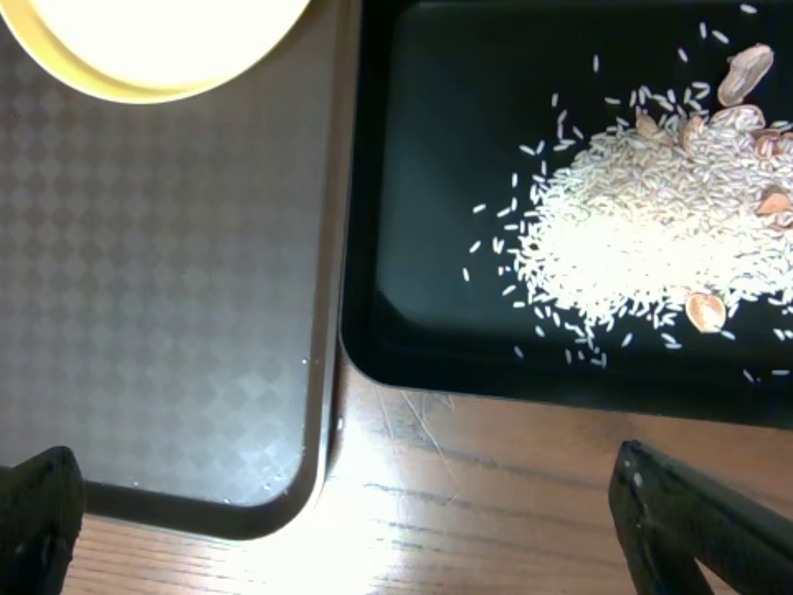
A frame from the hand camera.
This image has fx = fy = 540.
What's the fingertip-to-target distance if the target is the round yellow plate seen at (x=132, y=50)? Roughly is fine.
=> 263 mm
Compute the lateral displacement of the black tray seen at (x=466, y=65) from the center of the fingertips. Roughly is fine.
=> 60 mm right
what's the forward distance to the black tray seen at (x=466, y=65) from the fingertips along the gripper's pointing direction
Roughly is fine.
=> 202 mm
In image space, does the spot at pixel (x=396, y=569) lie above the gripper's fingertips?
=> no
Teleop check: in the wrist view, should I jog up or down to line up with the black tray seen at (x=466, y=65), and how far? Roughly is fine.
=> 65 mm up
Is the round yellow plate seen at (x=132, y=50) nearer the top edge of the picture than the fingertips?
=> yes
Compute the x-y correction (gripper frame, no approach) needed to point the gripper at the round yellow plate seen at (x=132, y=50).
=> 106 mm left; 72 mm up
